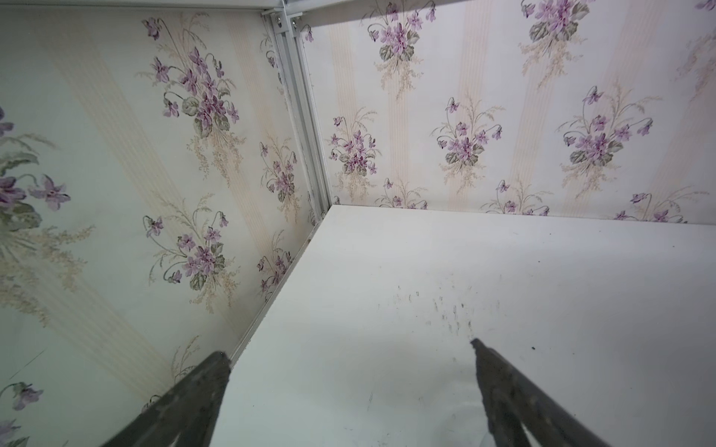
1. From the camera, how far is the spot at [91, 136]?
23.2 cm
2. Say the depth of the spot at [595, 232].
43.0 cm
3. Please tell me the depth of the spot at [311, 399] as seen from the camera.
29.2 cm
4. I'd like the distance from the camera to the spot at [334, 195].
64.8 cm
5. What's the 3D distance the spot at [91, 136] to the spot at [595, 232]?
69.3 cm
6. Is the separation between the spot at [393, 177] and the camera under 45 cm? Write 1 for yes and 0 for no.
0
